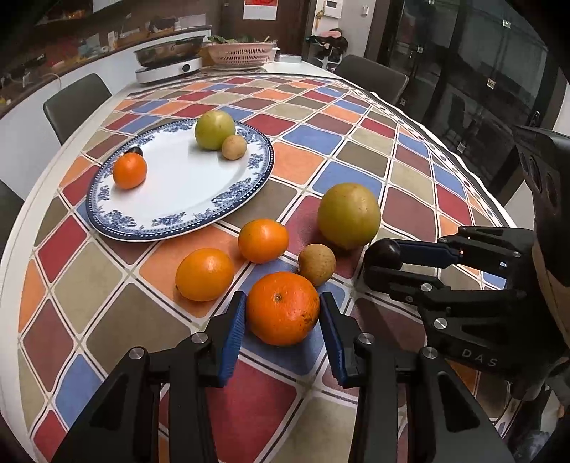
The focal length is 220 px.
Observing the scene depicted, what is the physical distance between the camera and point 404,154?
0.988 feet

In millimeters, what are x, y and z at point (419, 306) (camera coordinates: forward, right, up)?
(100, 76, -36)

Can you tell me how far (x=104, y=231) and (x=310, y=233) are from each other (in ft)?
0.590

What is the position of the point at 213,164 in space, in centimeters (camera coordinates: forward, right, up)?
(22.0, -7.6, 8.4)

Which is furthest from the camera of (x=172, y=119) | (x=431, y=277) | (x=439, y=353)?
(x=172, y=119)

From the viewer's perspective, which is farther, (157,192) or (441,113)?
(441,113)

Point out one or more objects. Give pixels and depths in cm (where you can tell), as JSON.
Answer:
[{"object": "large orange", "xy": [283, 313], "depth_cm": 10.3}, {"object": "small brown fruit", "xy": [233, 147], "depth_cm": 21.3}, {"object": "big yellow-green fruit", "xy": [348, 215], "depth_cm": 14.5}, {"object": "pink basket", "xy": [242, 53]}, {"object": "blue-rimmed white plate", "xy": [177, 192], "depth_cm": 19.1}, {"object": "green fruit", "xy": [214, 129], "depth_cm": 21.1}]

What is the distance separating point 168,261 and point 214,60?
756 mm

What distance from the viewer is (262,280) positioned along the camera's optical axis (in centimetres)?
11.9

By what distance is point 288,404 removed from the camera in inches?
4.12

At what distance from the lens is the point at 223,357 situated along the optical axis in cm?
7.1

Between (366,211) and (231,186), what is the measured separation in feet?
0.392

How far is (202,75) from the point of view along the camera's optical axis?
527mm

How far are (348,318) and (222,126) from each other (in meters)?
0.225

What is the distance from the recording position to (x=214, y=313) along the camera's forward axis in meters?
0.134

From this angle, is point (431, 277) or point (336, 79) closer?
point (431, 277)

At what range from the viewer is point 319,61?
156.2 cm

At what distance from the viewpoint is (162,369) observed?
0.203 ft
